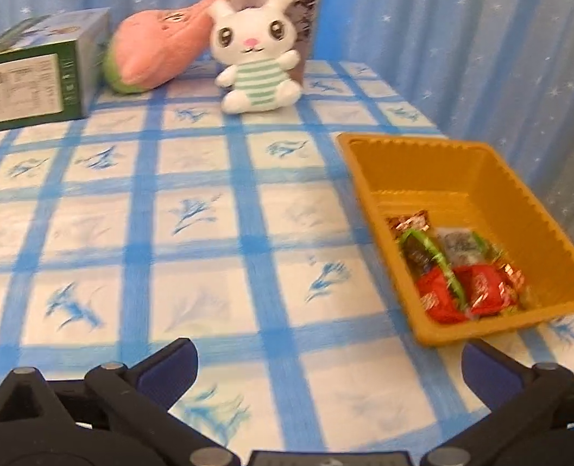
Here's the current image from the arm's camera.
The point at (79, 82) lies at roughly 52.1 centimetres from the camera.
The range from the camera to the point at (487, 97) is 86.2 centimetres.
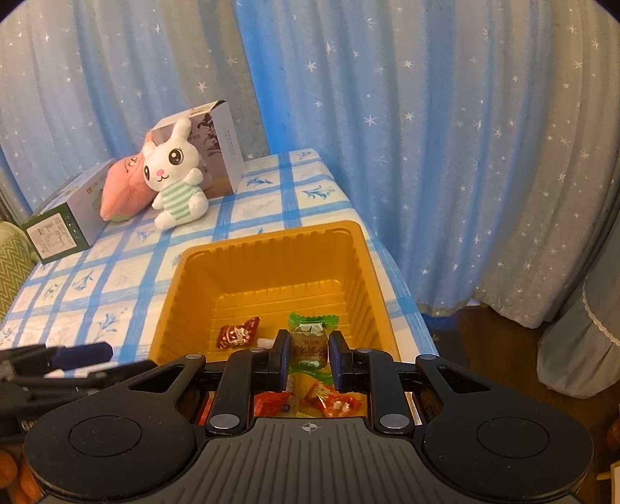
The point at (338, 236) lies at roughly 33.4 centimetres from the camera.
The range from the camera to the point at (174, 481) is 3.7 centimetres.
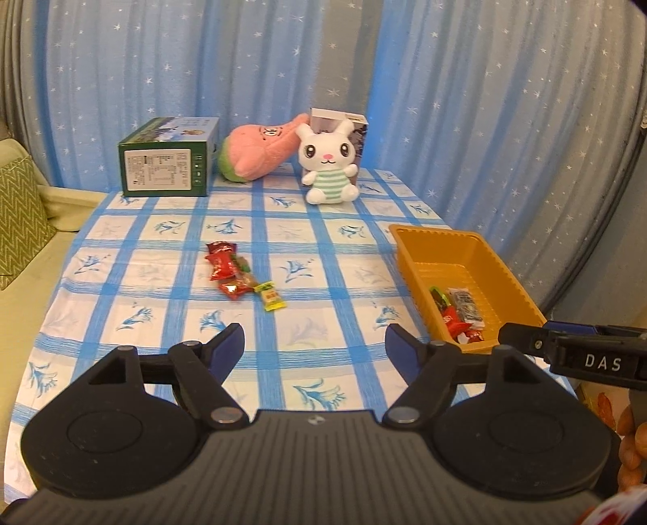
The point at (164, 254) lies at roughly 46.7 centimetres from the camera.
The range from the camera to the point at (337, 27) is 65.1 centimetres.
